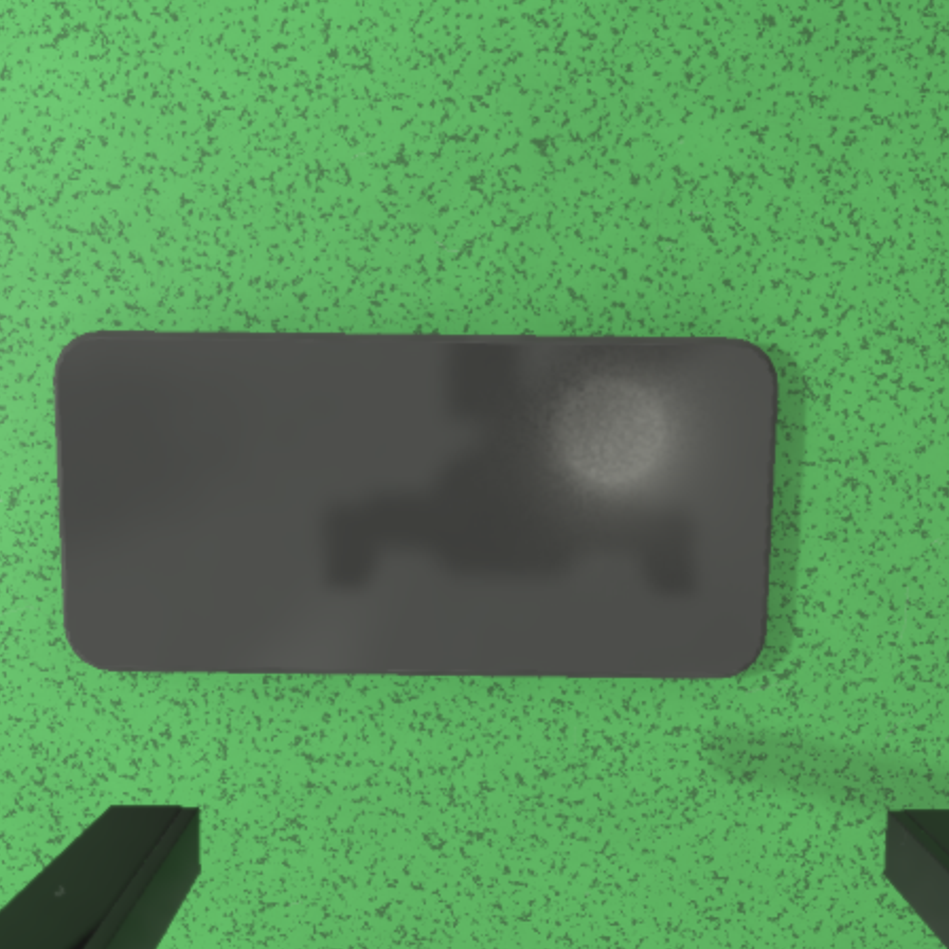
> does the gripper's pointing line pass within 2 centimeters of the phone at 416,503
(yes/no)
No.
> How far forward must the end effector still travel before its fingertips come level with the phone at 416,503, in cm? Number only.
7.3
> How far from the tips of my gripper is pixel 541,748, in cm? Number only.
8.6
